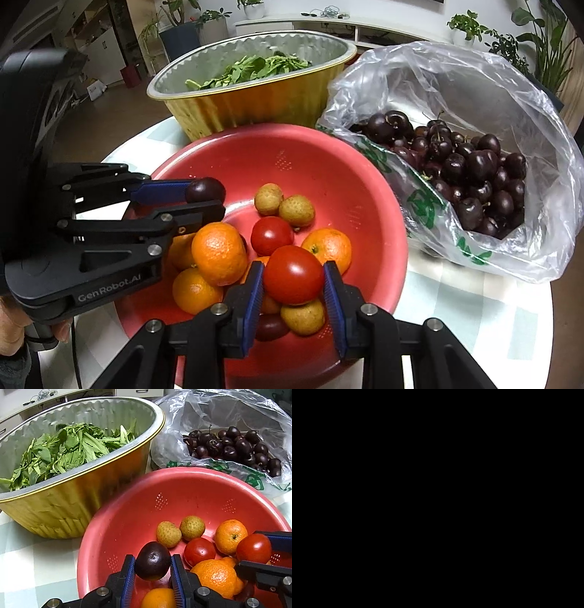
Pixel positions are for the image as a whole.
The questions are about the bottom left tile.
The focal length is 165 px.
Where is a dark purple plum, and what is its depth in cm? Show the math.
Pixel: (152, 561)
Opposite edges: (143, 579), (162, 545)
Size in the image = √((162 - 143)² + (579 - 545)²) = 39 px
Actual size ≈ 2.7 cm
Depth = focal length × actual size / size in the image = 165 × 2.7 / 39 = 11.4 cm
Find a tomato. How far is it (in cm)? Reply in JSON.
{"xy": [253, 548], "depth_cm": 11.5}
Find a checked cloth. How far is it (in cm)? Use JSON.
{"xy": [13, 560], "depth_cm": 14.7}
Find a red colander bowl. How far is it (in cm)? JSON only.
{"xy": [184, 486], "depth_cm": 16.6}
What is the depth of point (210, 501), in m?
0.175
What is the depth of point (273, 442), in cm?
20.8
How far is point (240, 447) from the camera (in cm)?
22.4
